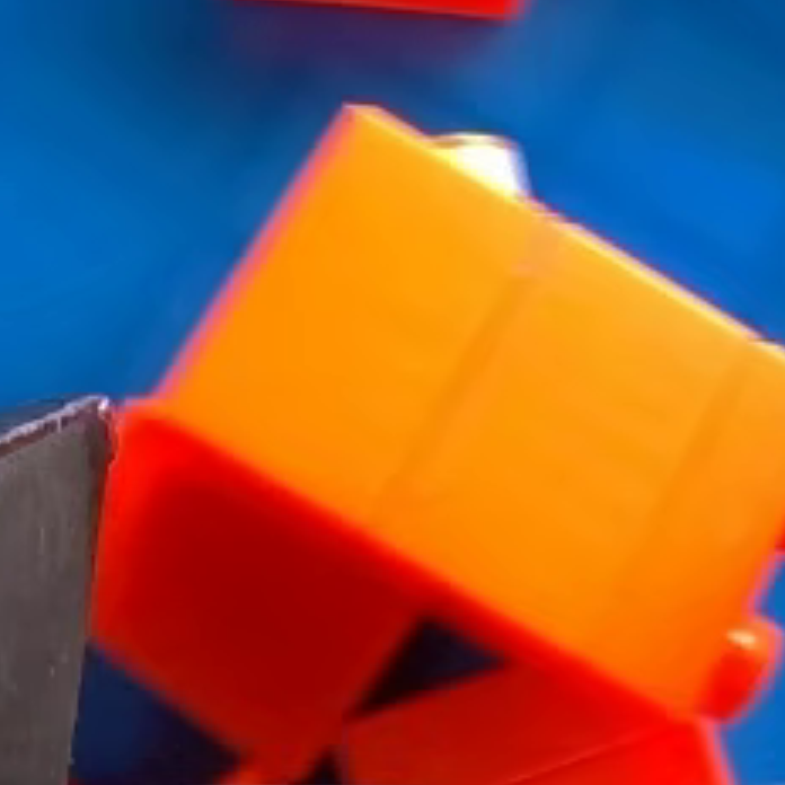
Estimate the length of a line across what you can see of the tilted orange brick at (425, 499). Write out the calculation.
True size ≈ 5.2 cm
Edge pixels: (180, 354), (750, 693)
Apparent size = √((750 − 180)² + (693 − 354)²) = 663 px
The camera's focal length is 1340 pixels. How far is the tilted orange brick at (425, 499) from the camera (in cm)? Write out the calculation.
Distance = focal length × true size / apparent size = 1340 × 5.2 / 663 = 10.5 cm
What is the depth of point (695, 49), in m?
0.148
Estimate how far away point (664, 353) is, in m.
0.108
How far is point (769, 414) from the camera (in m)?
0.108
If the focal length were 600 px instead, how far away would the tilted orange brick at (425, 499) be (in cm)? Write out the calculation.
Distance = focal length × true size / apparent size = 600 × 5.2 / 663 = 4.7 cm
